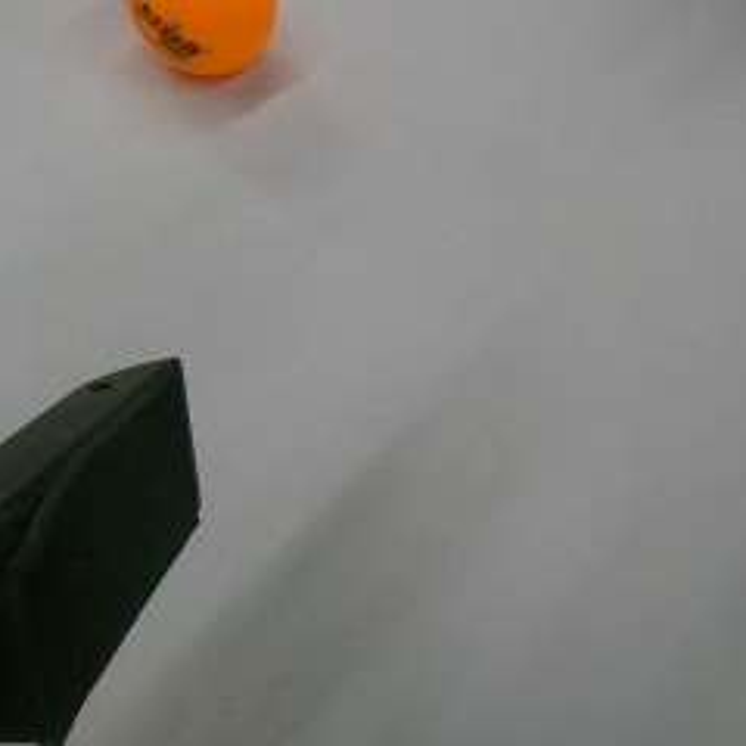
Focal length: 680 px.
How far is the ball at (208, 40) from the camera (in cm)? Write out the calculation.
Real size ≈ 3.3 cm
Edge pixels: (144, 40), (268, 40)
Size in the image = 268 − 144 = 124 px
Distance from the camera = focal length × real size ÷ size in the image = 680 × 3.3 ÷ 124 = 18.1 cm
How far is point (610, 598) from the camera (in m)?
0.16
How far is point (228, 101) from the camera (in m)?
0.20
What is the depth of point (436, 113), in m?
0.21
